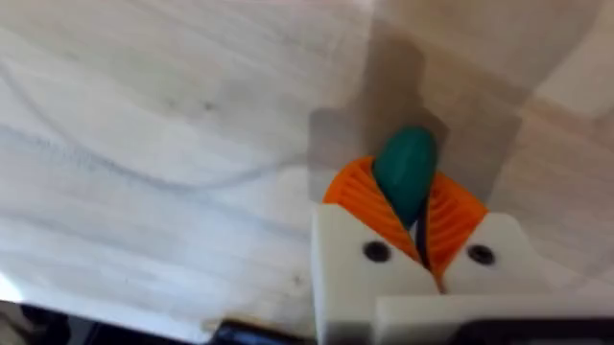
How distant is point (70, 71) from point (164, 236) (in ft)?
0.375

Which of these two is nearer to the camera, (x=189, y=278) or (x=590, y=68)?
(x=590, y=68)

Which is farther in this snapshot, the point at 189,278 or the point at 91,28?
the point at 189,278

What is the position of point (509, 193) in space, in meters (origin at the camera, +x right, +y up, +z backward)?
(0.117, -0.010, -0.199)

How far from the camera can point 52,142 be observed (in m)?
0.205

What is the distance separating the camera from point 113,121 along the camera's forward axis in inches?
7.65

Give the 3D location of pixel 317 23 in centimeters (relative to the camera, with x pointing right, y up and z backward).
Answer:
(0.6, 7.0, -16.1)

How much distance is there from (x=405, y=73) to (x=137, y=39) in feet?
0.427

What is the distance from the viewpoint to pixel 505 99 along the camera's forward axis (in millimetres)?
171

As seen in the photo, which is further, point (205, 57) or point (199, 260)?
point (199, 260)

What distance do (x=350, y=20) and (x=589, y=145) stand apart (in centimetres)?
13.9

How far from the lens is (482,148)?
7.29 inches

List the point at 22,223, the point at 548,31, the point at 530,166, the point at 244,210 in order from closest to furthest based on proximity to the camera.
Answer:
the point at 548,31
the point at 530,166
the point at 244,210
the point at 22,223

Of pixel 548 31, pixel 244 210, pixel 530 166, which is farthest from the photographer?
pixel 244 210

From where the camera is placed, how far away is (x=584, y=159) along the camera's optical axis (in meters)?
0.184

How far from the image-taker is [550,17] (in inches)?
5.88

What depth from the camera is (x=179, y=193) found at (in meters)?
0.217

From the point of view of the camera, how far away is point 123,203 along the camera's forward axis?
0.741ft

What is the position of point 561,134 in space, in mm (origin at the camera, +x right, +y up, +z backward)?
(131, 21, -178)

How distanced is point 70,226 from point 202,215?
9.7 cm

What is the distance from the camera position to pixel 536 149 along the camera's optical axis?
7.23 inches

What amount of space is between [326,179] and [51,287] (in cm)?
24.5

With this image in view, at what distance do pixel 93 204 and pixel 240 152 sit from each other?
0.360 ft
